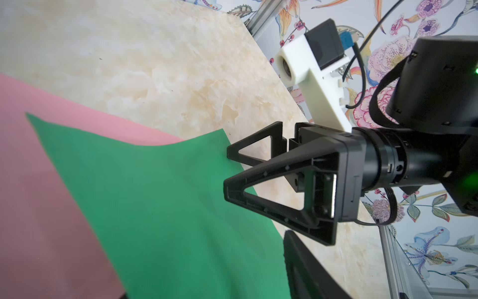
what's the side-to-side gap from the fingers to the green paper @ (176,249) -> left 2.8 centimetres
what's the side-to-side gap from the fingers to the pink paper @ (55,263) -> left 10.3 centimetres
